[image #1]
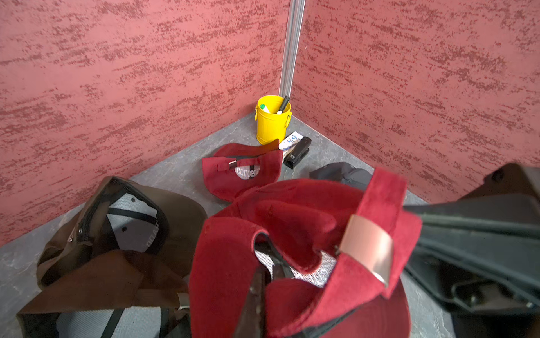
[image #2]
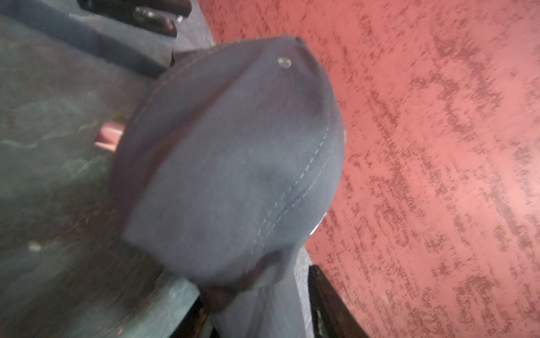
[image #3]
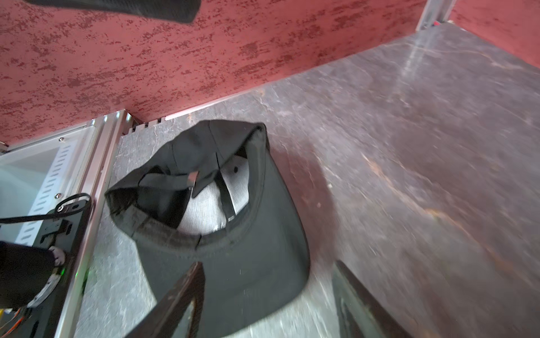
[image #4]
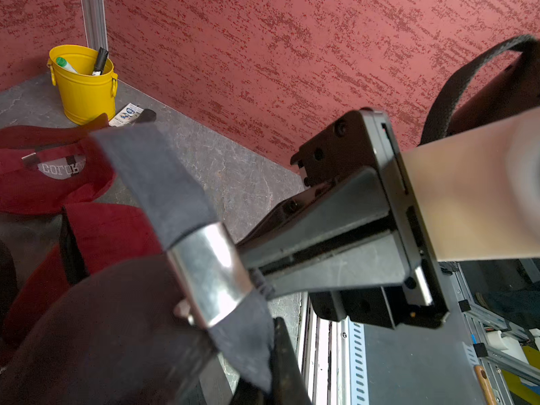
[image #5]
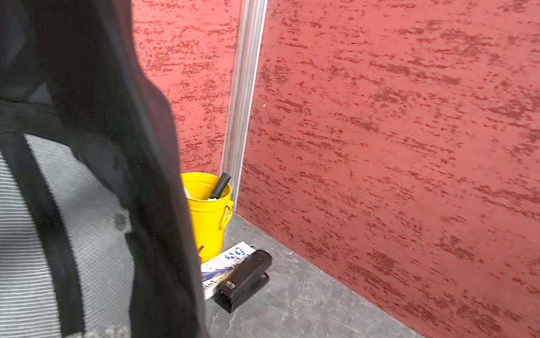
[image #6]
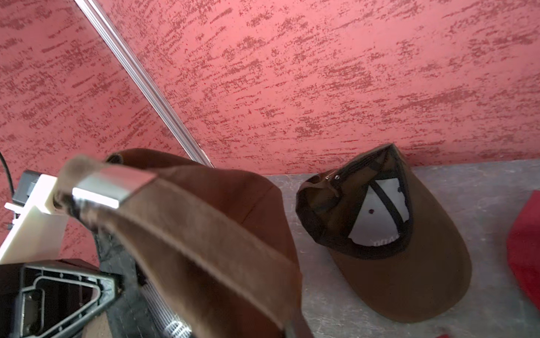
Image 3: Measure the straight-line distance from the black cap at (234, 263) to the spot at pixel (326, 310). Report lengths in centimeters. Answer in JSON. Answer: {"value_cm": 10.1}
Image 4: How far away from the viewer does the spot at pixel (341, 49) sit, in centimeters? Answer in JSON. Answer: {"value_cm": 51.8}
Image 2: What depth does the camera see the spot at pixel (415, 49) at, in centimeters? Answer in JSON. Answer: {"value_cm": 26.5}
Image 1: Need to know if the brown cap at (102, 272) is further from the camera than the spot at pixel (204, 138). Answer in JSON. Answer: {"value": false}
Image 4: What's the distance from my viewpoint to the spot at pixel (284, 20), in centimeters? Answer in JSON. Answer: {"value_cm": 50.4}
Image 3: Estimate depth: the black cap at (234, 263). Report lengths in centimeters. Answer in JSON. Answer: {"value_cm": 20.4}
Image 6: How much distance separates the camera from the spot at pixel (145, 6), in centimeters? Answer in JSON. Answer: {"value_cm": 54.2}
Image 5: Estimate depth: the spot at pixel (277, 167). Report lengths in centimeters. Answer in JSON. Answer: {"value_cm": 71.8}
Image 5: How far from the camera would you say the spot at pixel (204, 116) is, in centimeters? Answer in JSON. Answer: {"value_cm": 68.0}
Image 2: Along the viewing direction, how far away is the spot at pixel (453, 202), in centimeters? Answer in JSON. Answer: {"value_cm": 27.8}
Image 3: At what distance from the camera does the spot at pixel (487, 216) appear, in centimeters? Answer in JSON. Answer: {"value_cm": 20.0}
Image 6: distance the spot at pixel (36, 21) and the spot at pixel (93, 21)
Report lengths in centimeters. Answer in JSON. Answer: {"value_cm": 12.0}
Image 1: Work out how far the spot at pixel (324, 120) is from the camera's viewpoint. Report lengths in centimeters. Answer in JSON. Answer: {"value_cm": 70.6}
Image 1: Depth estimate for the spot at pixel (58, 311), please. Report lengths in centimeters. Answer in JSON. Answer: {"value_cm": 20.1}
